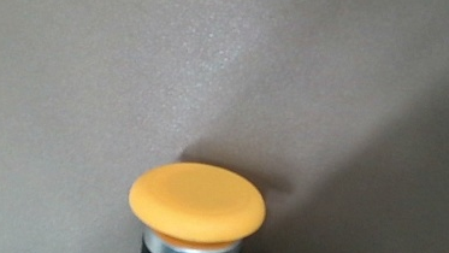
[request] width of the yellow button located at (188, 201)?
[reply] around 38mm
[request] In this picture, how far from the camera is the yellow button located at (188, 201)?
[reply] around 129mm
